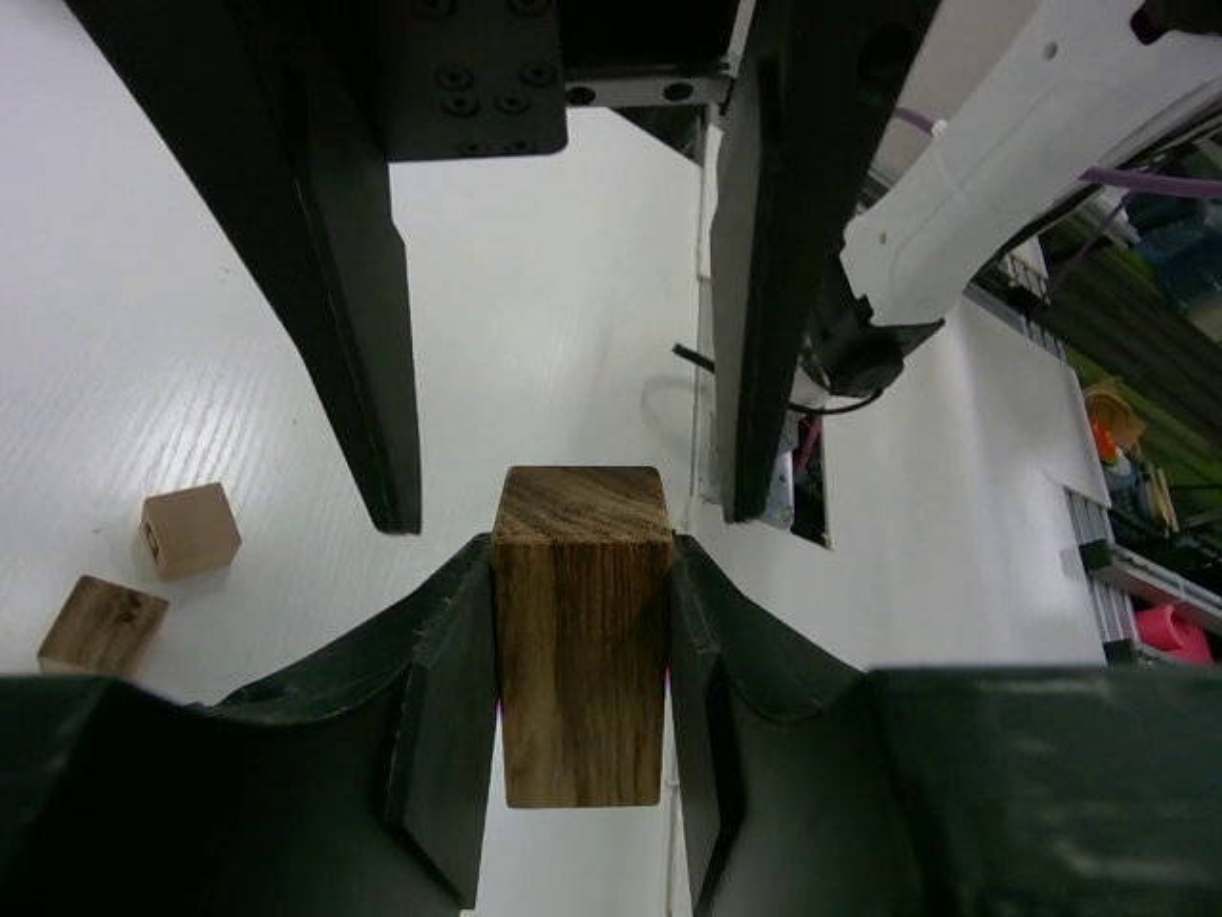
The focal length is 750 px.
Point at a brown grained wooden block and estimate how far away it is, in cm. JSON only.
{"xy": [583, 640], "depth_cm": 12.9}
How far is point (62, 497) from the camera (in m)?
0.31
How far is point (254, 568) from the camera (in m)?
0.34
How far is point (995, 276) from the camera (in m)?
0.96
